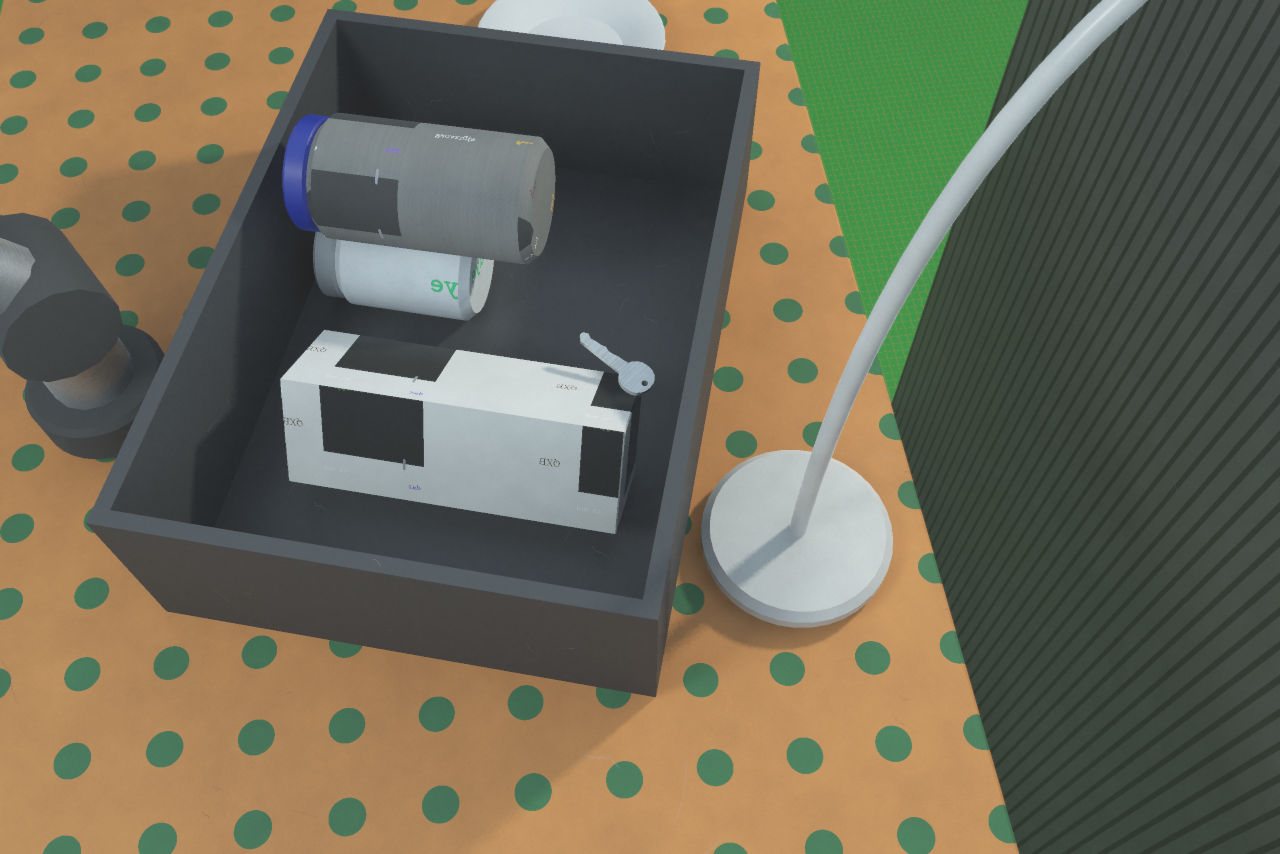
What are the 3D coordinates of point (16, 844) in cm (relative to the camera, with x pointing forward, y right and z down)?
(64.0, -34.0, 22.7)

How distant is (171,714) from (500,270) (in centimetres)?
36.4

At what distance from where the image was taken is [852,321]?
0.82 metres

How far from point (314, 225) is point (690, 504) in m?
0.29

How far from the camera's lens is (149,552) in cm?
62.7

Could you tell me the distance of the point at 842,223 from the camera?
2079 millimetres

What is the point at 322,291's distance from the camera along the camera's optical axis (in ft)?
2.60

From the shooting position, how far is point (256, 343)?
2.480 feet

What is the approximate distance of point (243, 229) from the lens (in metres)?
0.71

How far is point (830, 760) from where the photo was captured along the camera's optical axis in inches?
26.09

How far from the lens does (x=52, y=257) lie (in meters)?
0.67

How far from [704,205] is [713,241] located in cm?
17.7

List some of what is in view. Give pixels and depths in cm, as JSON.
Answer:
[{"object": "box", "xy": [461, 430], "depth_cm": 67.8}]

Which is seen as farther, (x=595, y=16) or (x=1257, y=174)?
(x=595, y=16)

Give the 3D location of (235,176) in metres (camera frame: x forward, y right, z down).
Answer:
(0.890, -0.306, -0.190)

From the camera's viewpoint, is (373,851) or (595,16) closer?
(373,851)

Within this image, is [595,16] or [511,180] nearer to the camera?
[511,180]

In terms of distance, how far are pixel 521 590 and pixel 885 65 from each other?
1945mm
